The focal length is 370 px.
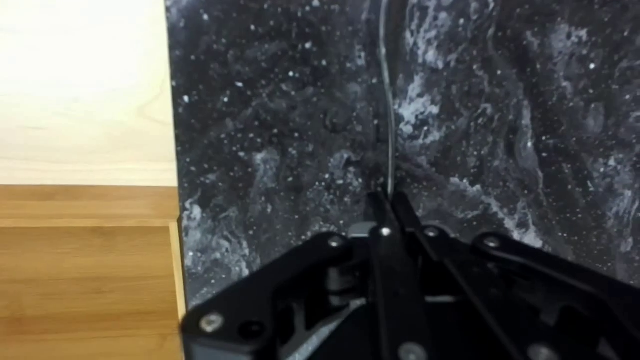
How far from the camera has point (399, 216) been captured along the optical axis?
0.498 feet

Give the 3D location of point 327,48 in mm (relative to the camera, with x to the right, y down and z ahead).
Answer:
(2, -53, 147)

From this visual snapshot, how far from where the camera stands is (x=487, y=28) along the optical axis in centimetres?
15.2

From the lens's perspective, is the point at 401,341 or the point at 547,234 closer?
the point at 401,341

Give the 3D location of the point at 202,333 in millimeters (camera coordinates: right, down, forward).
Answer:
(-27, 34, 82)

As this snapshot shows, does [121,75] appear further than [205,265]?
Yes

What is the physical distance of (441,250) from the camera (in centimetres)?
11.8

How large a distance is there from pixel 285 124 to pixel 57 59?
0.227 metres

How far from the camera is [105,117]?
11.50 inches

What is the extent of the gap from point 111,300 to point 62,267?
0.166 feet

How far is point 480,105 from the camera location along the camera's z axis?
0.163 metres

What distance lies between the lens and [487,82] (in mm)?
160

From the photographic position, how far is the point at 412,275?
98 mm

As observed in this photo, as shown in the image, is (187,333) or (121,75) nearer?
(187,333)

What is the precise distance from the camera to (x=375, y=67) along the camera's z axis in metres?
0.152

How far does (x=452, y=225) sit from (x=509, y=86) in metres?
0.070

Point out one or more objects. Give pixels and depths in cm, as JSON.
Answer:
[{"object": "fork", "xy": [391, 147], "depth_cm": 16.4}]

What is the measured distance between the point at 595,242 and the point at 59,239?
0.387 m
